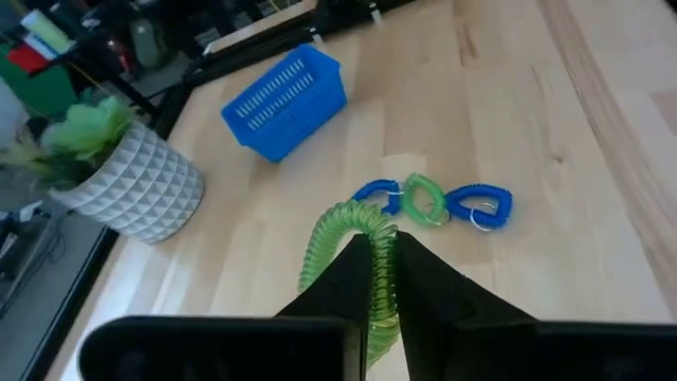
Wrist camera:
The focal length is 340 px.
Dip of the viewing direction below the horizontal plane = 46°
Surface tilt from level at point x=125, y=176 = 88°
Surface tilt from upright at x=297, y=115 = 7°
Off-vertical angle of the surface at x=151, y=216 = 0°
